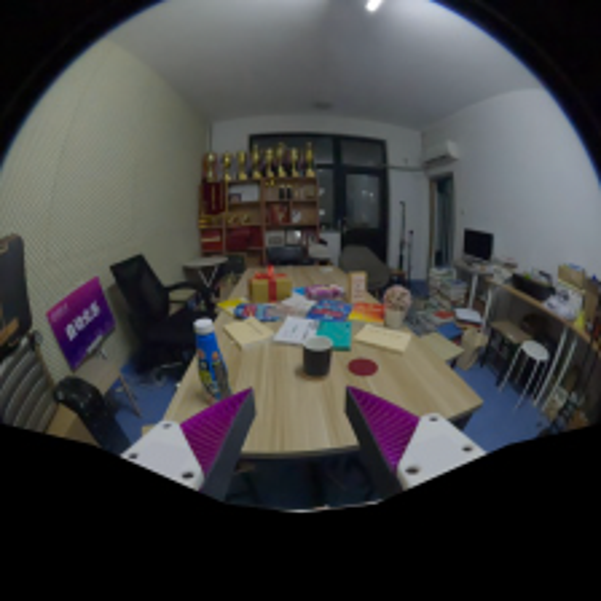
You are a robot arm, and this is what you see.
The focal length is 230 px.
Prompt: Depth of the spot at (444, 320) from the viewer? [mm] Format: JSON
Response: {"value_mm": 2058}

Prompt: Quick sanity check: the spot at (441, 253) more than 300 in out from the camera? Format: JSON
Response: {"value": false}

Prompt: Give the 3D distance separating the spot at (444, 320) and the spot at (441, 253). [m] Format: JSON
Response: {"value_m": 2.409}

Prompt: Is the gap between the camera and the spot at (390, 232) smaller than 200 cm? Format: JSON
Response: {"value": false}

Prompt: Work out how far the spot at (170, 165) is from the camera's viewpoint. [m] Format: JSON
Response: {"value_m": 2.049}

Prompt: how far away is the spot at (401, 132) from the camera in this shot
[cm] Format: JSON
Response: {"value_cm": 315.8}

